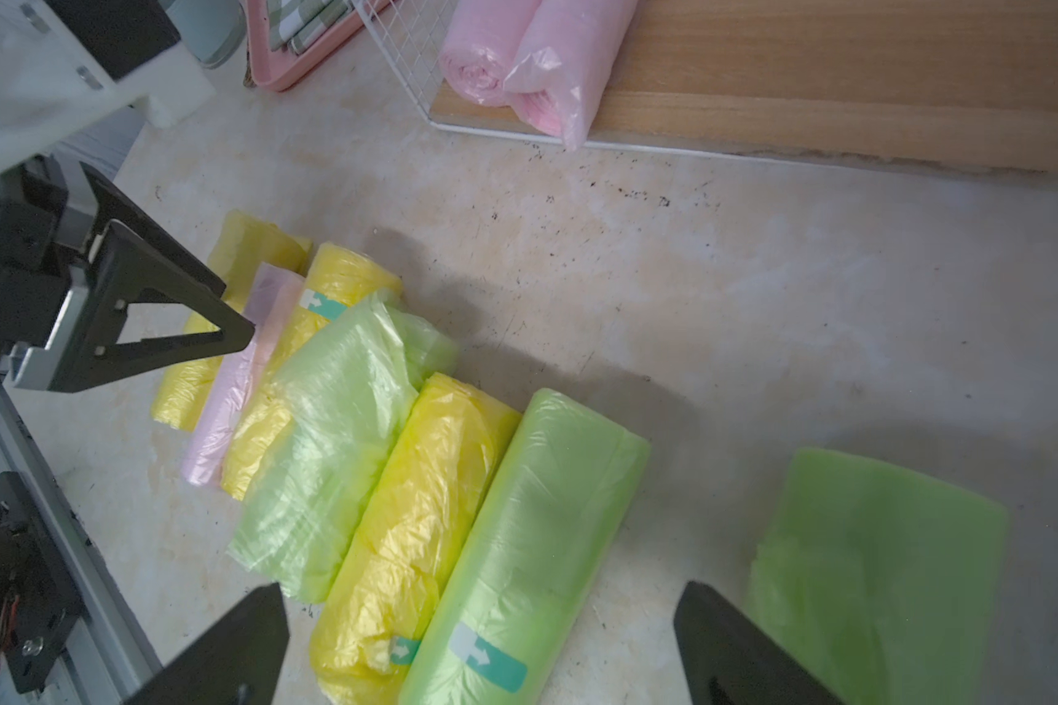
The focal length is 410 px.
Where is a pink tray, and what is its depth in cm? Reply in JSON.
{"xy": [277, 68], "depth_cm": 37.7}
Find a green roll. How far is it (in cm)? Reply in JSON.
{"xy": [572, 468], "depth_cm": 15.0}
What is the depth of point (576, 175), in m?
0.23
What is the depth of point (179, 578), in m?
0.28
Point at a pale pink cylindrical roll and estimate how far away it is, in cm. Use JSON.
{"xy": [277, 288], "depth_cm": 24.1}
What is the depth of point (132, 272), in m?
0.16
